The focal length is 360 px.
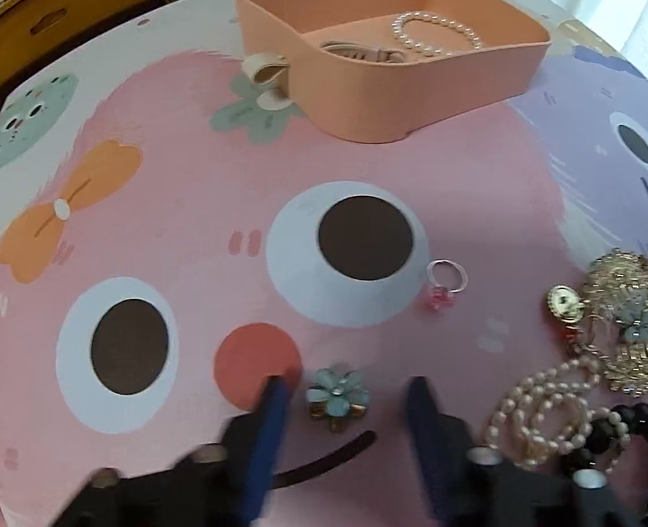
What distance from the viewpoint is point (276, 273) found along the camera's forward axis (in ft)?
0.484

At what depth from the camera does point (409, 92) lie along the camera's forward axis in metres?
0.153

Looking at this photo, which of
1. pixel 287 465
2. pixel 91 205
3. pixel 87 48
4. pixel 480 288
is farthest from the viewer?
pixel 87 48

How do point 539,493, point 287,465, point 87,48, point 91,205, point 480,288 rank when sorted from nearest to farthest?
point 539,493 → point 287,465 → point 480,288 → point 91,205 → point 87,48

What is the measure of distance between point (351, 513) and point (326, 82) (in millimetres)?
180

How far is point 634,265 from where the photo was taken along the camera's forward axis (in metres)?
0.136

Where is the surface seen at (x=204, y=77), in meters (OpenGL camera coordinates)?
(-0.081, 0.127, -0.211)

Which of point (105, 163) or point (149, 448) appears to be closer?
point (149, 448)

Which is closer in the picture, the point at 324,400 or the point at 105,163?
the point at 324,400

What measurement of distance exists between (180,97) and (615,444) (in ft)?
1.008

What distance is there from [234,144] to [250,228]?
0.055 meters

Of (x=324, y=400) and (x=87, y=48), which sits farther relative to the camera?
(x=87, y=48)

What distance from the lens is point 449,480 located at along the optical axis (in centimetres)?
6.5

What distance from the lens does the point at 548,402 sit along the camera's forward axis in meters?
0.119

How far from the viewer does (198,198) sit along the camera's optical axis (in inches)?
6.51

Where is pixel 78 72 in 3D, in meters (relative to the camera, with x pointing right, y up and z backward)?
(-0.223, 0.179, -0.237)

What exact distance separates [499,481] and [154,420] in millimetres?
123

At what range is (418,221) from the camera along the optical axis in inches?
6.21

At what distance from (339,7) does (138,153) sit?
6.93 inches

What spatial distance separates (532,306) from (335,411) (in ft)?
0.318

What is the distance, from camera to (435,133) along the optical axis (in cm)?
18.3

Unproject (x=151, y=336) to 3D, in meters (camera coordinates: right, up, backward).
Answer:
(-0.072, -0.029, -0.136)

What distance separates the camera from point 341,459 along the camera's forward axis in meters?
0.116
